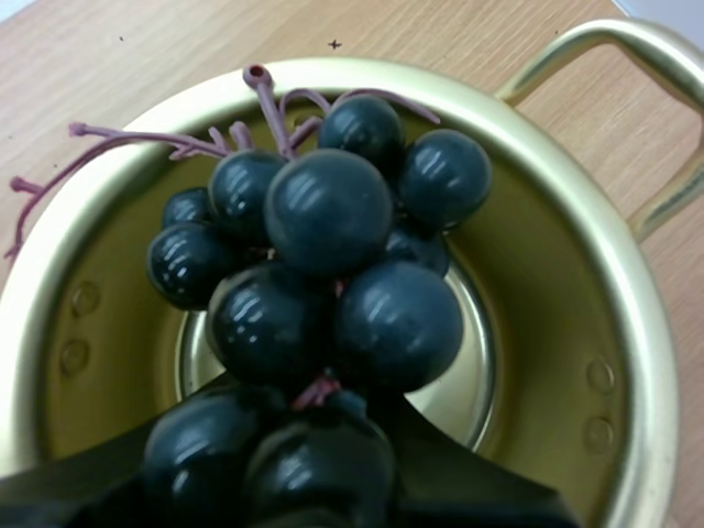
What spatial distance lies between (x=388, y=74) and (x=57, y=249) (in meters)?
0.095

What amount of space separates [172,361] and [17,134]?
0.120 meters

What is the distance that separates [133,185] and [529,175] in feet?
0.338

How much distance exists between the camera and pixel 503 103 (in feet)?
0.364

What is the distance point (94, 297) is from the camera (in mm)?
116

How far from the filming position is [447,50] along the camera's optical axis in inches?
7.58

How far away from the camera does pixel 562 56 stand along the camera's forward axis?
104 millimetres

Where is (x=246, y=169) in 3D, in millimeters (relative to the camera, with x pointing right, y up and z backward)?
(-21, 20, -85)

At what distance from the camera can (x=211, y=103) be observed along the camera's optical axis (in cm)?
11.0

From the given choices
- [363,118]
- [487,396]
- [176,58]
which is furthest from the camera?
[176,58]

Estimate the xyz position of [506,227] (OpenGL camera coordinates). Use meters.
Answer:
(0.046, 0.012, -0.129)

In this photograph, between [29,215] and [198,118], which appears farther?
[29,215]

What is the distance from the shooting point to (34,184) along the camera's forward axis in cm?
17.3

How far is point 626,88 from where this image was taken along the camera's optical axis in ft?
0.628

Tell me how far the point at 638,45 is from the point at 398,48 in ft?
0.388

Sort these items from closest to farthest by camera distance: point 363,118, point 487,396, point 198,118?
point 363,118 → point 198,118 → point 487,396

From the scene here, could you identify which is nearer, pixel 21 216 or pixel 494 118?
pixel 494 118

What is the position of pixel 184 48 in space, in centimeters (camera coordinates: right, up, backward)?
(-7.6, 9.8, -18.8)

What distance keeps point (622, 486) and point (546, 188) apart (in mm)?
73

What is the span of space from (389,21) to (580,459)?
0.188 m

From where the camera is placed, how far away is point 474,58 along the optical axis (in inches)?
7.57

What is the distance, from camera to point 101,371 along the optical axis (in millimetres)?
124
